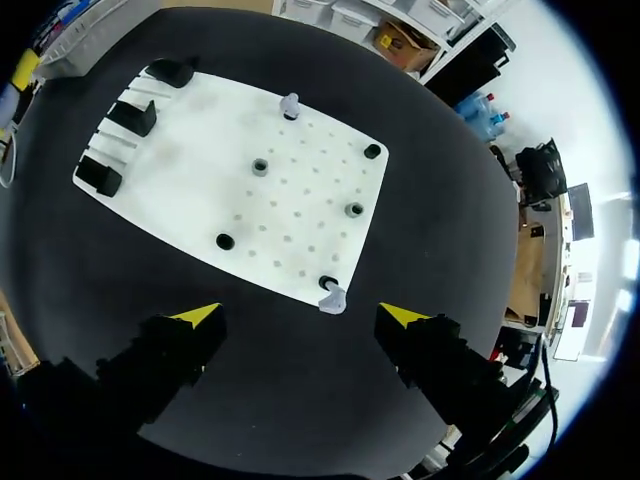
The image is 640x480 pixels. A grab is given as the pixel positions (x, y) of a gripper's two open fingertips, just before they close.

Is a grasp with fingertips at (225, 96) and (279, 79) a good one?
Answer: No

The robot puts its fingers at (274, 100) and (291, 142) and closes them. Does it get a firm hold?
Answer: Yes

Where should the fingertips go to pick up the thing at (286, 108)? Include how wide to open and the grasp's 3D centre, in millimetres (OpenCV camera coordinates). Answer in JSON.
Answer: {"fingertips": [[264, 121], [305, 117]], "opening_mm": 35, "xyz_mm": [-18, -94, 155]}

